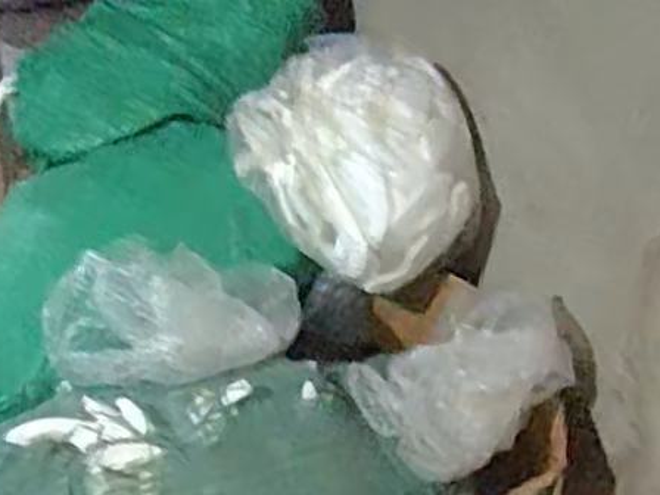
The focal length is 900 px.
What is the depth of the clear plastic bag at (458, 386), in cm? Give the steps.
Endpoints: (371, 428), (558, 330)
Real size ~ 27.1 cm
Apparent size = sqrt((558 - 371)**2 + (428 - 330)**2) = 211 px
Distance = focal length * real size / apparent size = 900 * 27.1 / 211 = 115.6 cm
